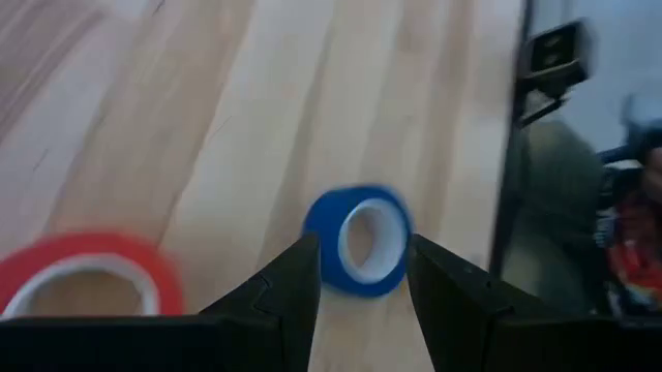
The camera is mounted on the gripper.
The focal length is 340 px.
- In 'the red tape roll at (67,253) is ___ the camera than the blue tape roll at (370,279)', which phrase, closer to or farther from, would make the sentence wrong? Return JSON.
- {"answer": "farther from"}
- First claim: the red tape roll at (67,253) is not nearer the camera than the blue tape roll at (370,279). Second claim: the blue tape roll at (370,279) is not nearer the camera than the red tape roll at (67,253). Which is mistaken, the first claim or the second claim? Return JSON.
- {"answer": "the first claim"}
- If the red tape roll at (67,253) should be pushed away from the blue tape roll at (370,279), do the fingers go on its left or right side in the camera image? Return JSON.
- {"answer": "right"}
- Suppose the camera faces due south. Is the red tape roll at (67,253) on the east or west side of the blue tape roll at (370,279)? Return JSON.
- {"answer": "east"}
